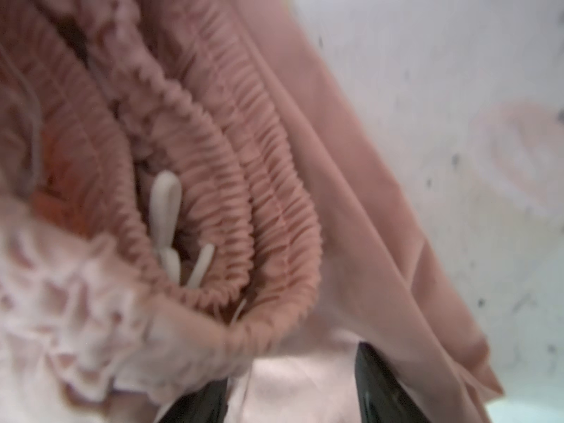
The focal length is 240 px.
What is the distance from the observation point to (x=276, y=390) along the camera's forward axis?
107 mm

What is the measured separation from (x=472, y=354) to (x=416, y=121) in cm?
7.5

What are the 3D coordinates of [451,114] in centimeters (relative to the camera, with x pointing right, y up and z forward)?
(4.9, 2.6, 6.8)

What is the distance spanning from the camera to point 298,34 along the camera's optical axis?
2.91 inches

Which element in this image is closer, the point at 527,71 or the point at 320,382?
the point at 527,71

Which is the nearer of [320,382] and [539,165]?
[539,165]

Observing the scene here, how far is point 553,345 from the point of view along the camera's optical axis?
6.9cm

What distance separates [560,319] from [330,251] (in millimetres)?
72

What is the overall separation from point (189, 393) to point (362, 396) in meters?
0.058

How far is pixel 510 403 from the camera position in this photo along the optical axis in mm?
76

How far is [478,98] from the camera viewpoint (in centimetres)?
6.5

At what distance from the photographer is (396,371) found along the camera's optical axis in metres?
0.075

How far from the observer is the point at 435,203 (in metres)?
0.073

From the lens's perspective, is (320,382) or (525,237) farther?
(320,382)

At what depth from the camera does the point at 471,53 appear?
0.208 feet

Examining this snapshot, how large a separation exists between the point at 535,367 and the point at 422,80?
94mm

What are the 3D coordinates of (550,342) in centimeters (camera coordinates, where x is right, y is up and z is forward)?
(8.5, -3.9, 6.9)

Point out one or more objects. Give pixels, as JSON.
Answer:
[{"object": "pink garment", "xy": [326, 165]}]
